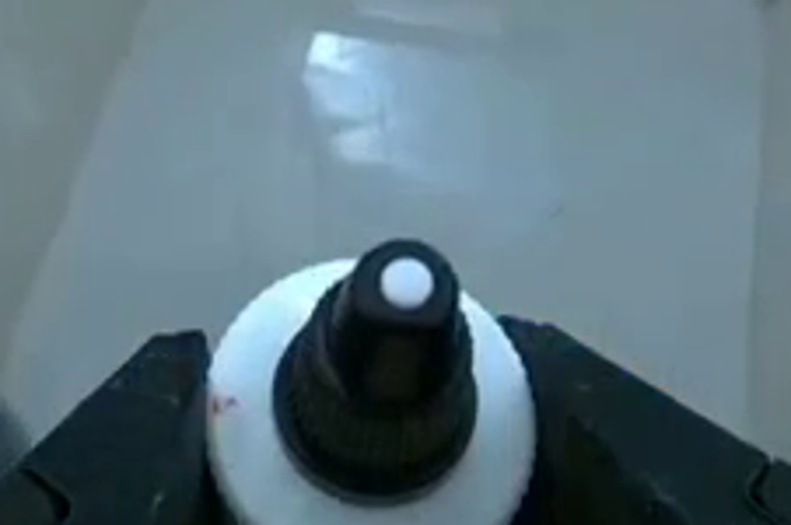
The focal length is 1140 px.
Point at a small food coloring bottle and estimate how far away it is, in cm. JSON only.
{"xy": [376, 421], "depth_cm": 8.0}
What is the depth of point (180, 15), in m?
0.212
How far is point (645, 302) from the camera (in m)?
0.176
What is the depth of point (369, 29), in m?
0.205
